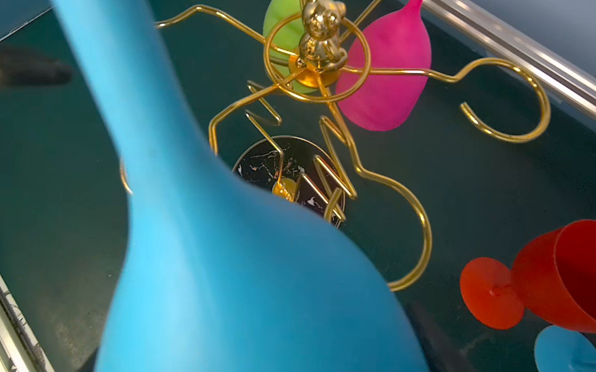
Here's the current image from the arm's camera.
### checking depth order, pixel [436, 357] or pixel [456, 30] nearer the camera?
pixel [436, 357]

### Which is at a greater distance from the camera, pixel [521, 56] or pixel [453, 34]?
pixel [453, 34]

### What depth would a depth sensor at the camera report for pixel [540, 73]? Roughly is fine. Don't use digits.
five hundred ten millimetres

